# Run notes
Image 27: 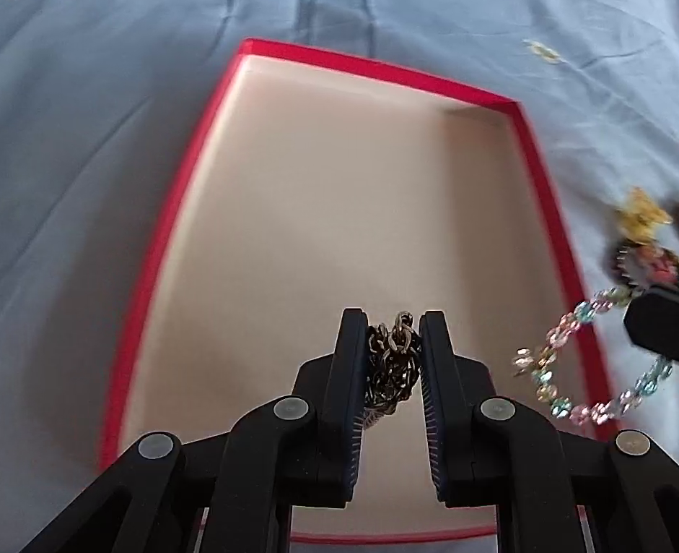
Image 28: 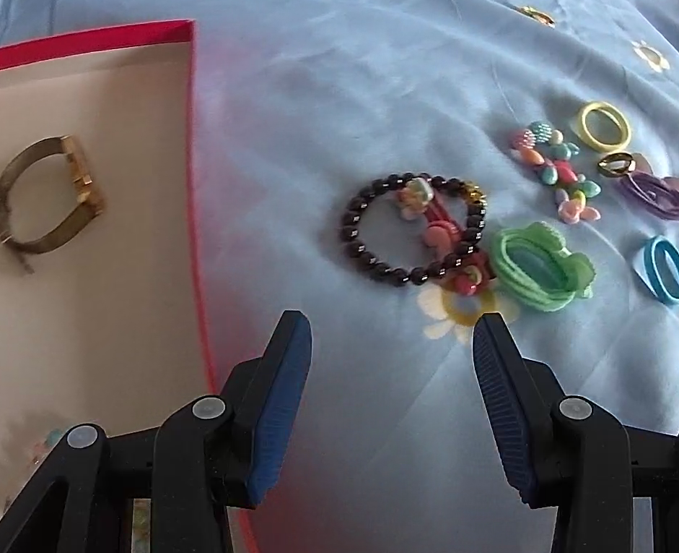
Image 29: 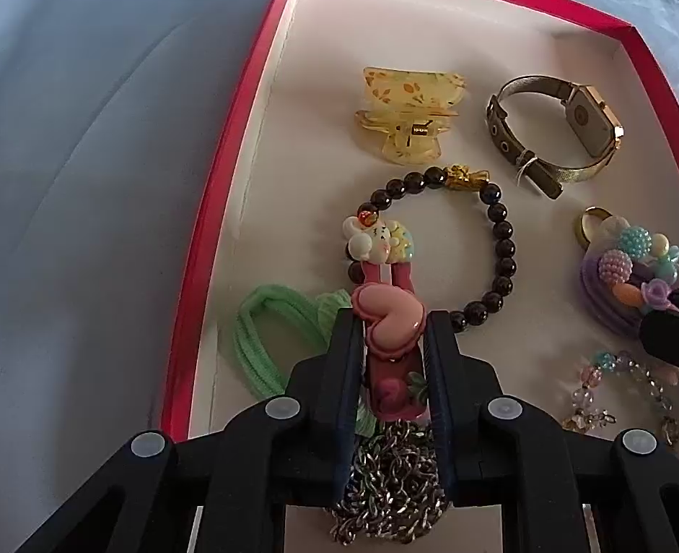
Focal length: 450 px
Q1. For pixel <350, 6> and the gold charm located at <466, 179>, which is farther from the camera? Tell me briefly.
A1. Pixel <350, 6>, by depth.

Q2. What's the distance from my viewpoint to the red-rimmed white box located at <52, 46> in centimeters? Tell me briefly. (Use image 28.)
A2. Close to 19 cm.

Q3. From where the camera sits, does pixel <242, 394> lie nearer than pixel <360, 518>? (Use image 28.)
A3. Yes.

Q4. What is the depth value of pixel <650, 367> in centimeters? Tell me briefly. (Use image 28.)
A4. 17 cm or so.

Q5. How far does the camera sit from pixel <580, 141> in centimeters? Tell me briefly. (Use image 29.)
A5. Estimated at 18 cm.

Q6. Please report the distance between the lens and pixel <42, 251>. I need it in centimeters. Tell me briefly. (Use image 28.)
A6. Close to 17 cm.

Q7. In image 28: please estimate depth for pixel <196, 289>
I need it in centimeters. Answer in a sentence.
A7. Its depth is about 15 cm.

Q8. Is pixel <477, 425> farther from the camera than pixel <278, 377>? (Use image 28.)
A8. Yes.

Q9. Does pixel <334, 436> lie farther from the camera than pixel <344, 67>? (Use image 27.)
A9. No.

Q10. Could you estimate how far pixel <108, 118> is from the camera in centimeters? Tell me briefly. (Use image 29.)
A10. 15 cm from the camera.

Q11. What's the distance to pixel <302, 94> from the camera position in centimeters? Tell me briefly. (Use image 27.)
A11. About 29 cm from the camera.

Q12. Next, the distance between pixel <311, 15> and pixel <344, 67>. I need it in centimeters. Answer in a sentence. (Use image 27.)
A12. My estimate is 12 cm.

